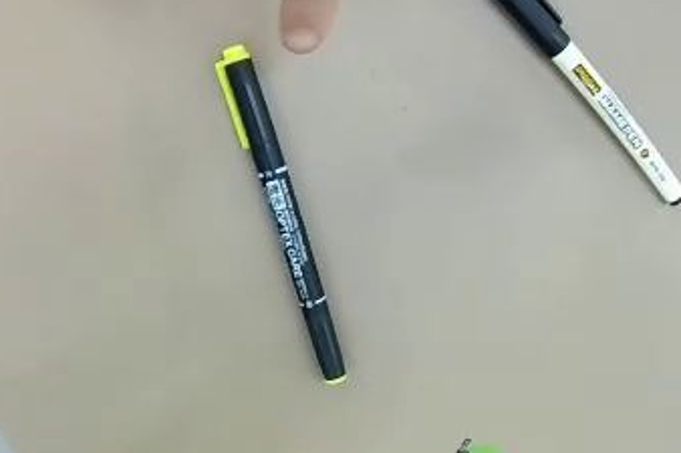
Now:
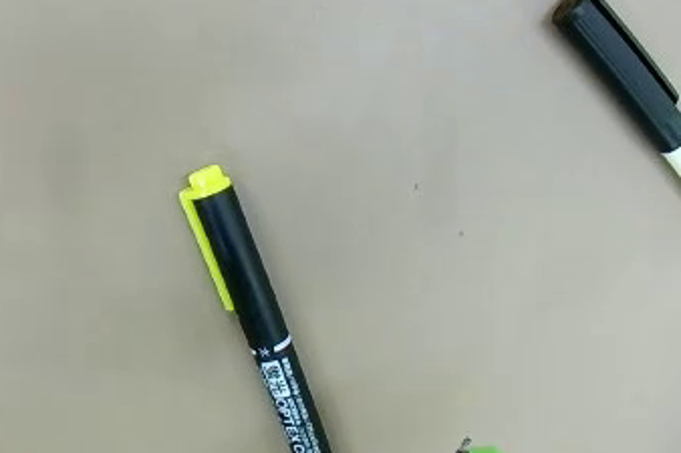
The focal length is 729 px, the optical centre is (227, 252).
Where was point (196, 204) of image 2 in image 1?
[226, 68]
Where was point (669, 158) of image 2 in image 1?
[556, 60]
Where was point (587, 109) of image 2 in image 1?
[493, 27]
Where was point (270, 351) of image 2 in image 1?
[273, 172]
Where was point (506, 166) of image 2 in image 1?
[436, 61]
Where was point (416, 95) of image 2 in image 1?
[373, 10]
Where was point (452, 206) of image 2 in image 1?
[398, 86]
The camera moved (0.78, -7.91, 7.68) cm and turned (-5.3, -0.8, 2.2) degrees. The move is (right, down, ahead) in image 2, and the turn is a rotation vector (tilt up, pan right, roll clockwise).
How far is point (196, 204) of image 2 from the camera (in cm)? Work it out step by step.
In image 1: (226, 68)
Lens distortion: small
With the camera's turn undone = (226, 68) rotated by (5.3, 0.8, -2.2) degrees = (228, -6)
Shift in y = -6 - 204 = -210 px
Pixels from centre = -6 - 252 = -258 px
Depth = (focal length * move down - pixels from centre * move ahead) / shift = (729 * (-7.91) - (-258) * 7.68) / (-210) = (-5766.39 - (-1981.44)) / (-210) = -3784.95 / (-210) = 18.0 cm
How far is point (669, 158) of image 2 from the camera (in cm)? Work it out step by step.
In image 1: (556, 60)
Lens distortion: too large to triangulate
Estimated depth ≈ 17.7 cm
